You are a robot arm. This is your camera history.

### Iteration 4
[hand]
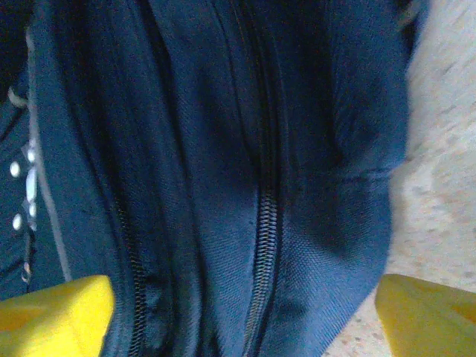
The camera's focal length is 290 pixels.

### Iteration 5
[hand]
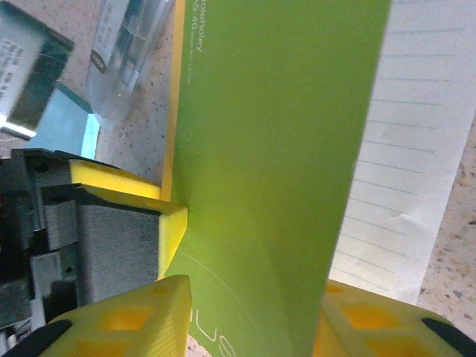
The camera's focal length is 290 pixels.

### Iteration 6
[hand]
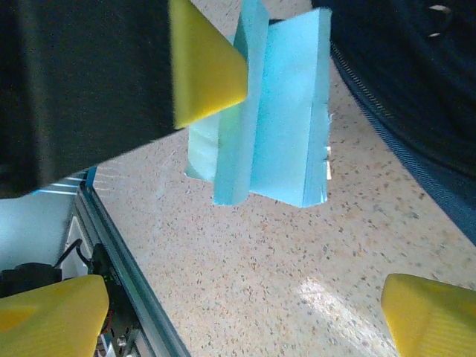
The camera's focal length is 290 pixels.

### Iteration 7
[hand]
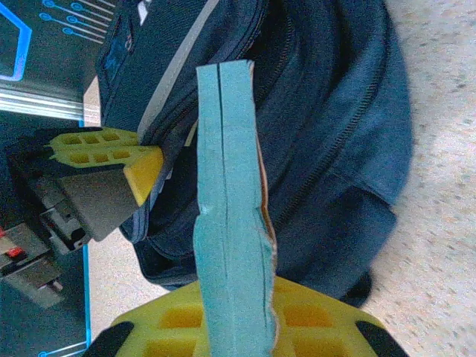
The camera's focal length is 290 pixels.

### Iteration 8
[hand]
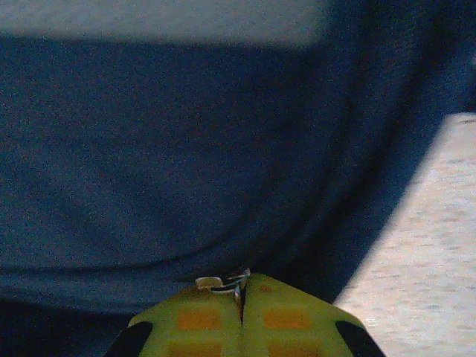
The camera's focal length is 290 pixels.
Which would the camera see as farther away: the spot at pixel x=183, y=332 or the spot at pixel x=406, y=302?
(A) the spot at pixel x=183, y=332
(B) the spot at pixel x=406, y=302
B
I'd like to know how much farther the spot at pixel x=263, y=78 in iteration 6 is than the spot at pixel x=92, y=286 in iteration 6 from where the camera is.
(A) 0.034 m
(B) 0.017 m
A
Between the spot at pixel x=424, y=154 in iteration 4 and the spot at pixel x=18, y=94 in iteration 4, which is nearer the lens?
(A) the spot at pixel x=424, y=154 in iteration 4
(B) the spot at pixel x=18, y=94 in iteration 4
A
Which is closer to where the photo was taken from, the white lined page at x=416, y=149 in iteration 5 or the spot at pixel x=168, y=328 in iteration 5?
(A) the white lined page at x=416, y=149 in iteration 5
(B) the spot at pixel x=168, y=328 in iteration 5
B
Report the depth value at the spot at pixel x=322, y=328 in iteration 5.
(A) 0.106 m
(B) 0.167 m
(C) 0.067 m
C
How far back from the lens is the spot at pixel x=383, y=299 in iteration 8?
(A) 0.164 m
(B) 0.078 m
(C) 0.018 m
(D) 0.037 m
A
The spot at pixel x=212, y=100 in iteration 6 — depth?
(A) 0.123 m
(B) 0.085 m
B
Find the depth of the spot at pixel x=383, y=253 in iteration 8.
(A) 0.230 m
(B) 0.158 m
B
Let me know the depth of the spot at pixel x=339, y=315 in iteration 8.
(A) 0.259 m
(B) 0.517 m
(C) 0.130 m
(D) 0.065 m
D
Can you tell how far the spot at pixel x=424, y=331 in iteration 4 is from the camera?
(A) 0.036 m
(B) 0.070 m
B
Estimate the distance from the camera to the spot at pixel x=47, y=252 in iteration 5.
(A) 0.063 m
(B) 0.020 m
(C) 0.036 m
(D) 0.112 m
D
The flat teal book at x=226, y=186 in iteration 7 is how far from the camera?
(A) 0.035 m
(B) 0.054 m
B
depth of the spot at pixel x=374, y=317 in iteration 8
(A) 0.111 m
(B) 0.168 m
B
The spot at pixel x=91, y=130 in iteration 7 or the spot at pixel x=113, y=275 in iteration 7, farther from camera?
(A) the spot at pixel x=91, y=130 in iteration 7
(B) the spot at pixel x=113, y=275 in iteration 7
B
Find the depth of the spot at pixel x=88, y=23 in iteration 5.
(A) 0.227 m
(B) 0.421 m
A
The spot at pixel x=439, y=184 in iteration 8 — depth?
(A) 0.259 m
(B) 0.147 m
B
